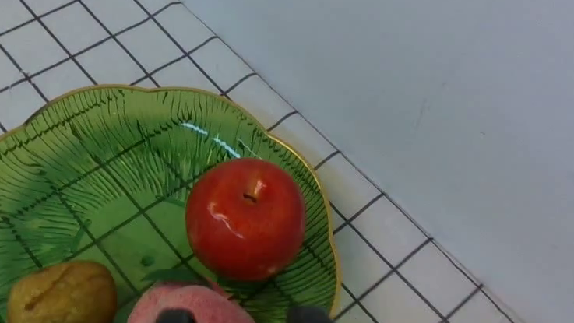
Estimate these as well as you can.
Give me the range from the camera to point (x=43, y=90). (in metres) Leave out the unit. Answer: 0.532
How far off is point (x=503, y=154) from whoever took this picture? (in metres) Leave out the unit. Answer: 0.453
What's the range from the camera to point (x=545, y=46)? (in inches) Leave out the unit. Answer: 15.4
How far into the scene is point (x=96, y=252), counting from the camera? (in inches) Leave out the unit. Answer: 18.5
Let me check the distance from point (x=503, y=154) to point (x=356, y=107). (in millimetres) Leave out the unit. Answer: 116
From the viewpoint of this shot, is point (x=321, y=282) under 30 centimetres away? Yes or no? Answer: no
